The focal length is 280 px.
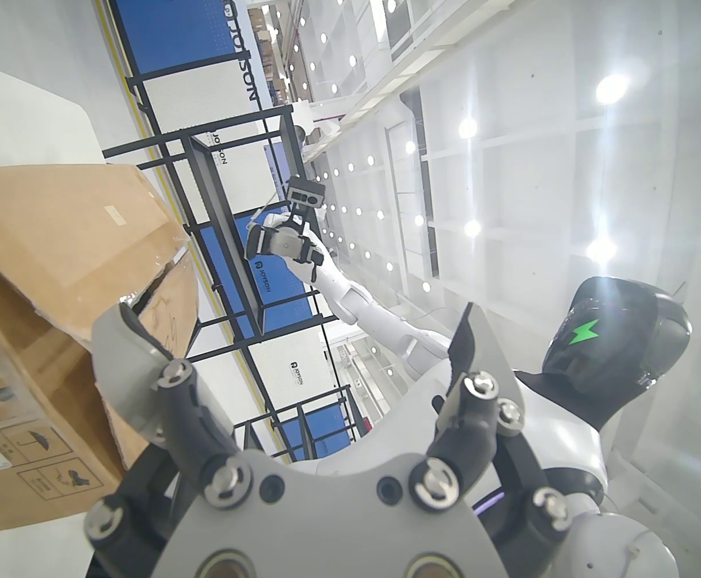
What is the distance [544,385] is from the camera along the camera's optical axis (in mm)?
480

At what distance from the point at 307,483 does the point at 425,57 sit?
18.211 feet

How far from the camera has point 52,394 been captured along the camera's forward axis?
0.141 m

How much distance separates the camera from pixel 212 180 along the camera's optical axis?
1107 millimetres

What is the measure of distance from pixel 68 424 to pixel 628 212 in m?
4.839

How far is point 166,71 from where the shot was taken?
2.277 metres

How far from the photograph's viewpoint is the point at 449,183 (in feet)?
16.313

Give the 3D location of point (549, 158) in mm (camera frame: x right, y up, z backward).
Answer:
(2663, 1748, -3735)

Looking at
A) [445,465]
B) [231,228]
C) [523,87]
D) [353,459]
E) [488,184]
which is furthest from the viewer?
[488,184]

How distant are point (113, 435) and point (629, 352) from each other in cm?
64.8

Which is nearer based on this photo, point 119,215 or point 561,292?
point 119,215

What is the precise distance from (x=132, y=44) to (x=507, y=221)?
5.070 meters

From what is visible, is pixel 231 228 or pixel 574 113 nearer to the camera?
pixel 231 228

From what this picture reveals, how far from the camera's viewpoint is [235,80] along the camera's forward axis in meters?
2.468

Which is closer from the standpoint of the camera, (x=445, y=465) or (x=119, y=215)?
(x=445, y=465)

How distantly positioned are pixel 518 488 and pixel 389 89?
19.944 feet

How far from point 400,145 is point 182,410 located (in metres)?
6.293

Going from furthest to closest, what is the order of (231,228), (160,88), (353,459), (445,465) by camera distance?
(160,88), (231,228), (353,459), (445,465)

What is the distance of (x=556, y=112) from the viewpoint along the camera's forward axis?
3.462 metres

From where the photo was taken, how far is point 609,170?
334.5cm

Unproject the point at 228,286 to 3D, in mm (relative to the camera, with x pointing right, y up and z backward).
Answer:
(-1410, 27, -3086)

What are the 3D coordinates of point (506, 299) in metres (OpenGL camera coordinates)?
(2.698, -0.189, -4.864)

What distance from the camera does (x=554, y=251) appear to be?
4.087 m
